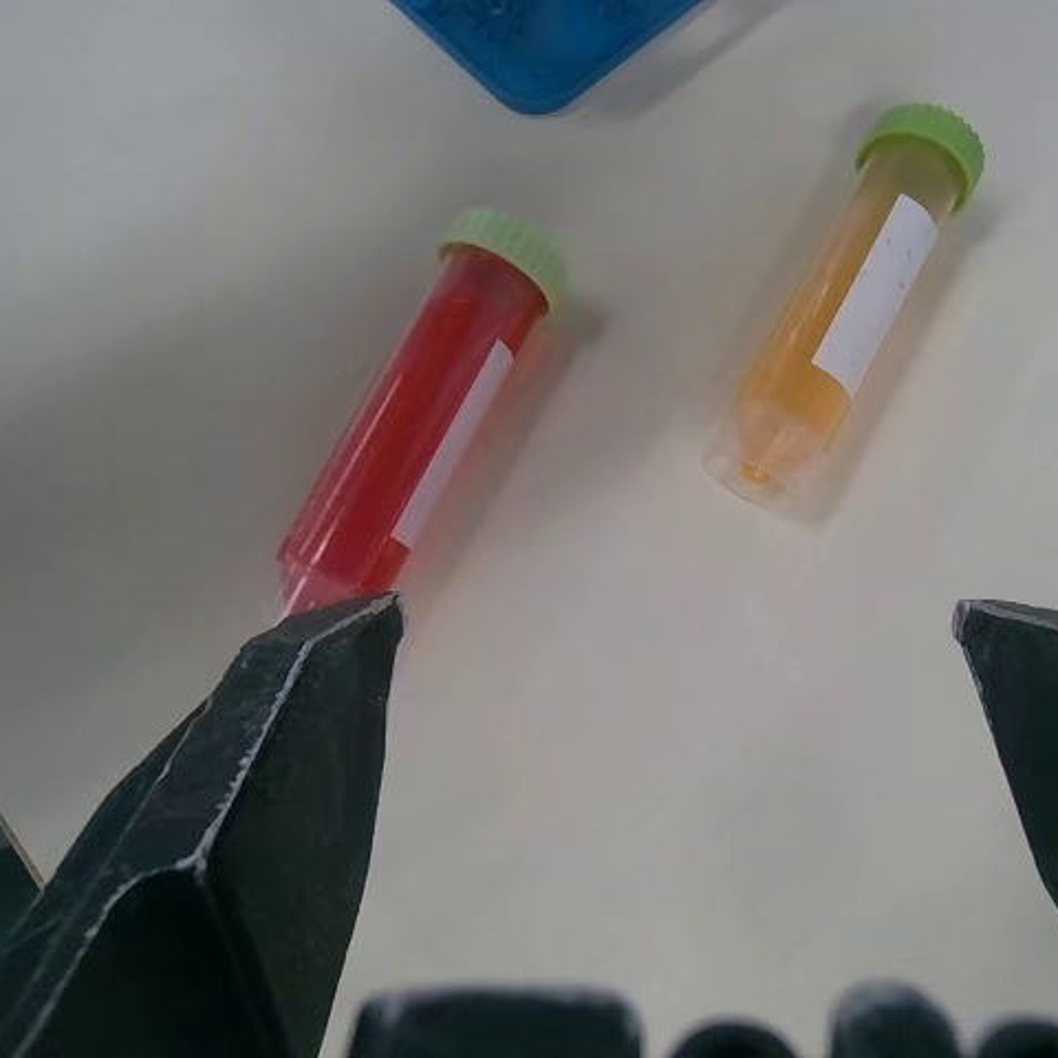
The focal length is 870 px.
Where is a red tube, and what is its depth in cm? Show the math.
Location: (411, 441)
Endpoints: (369, 399), (466, 451)
Apparent size = sqrt((466 - 369)^2 + (451 - 399)^2) = 110 px
Physical size ≈ 2.8 cm
Distance = focal length * physical size / apparent size = 870 * 2.8 / 110 = 22.1 cm
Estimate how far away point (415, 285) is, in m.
0.250
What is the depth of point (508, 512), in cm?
23.8
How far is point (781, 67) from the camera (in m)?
0.289
